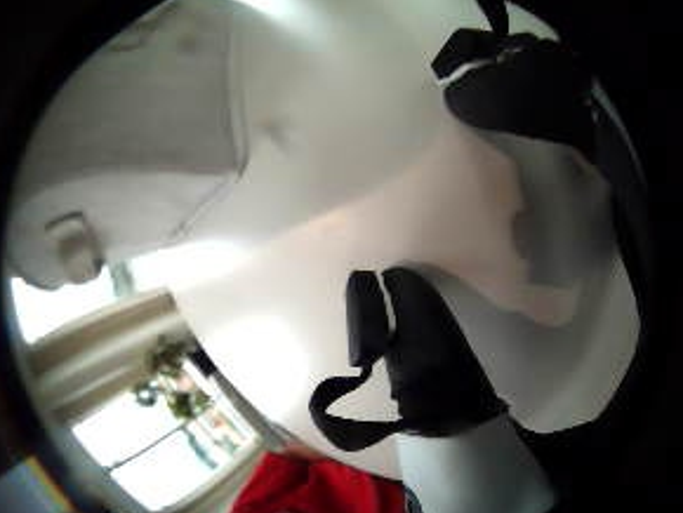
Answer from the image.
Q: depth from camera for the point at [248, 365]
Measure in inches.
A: approx. 4.6 in
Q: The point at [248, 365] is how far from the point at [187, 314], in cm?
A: approx. 9.9 cm
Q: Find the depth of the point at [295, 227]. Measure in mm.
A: approx. 68 mm
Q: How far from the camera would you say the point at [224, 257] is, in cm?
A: approx. 8.9 cm
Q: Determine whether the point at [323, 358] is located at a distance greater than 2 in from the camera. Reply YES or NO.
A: YES
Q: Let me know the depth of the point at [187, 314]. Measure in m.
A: approx. 0.145 m
